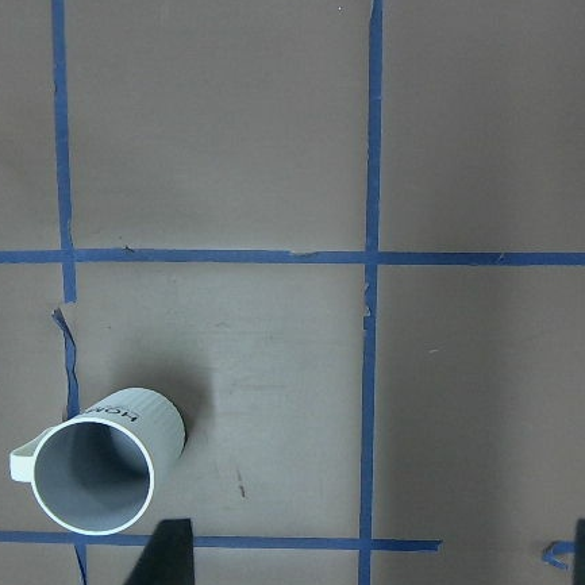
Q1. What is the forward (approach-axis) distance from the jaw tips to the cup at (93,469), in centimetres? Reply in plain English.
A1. To be level with the cup at (93,469), the gripper must still advance 32.3 centimetres.

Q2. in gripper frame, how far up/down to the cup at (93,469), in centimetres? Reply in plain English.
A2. The gripper's vertical error to the cup at (93,469), expressed in its own frame, is 10.5 centimetres down.

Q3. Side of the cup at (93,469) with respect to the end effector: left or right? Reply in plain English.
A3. Compared with the jaws, the cup at (93,469) is off to the left.

